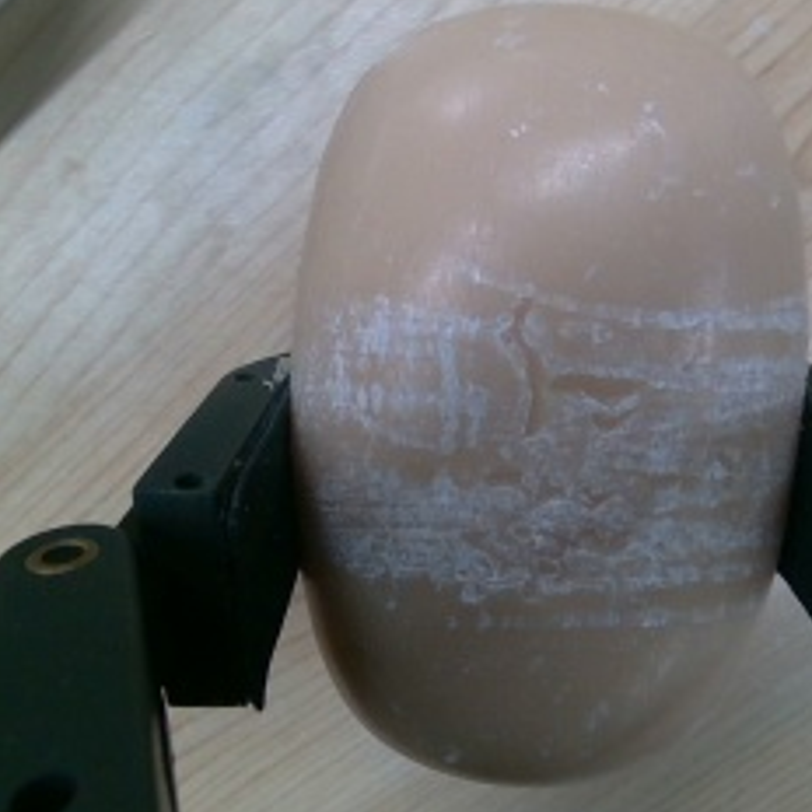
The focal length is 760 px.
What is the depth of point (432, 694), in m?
0.078
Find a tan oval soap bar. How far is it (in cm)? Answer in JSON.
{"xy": [551, 309], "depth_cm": 6.7}
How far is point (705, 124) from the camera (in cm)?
6.9
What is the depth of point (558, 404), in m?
0.069
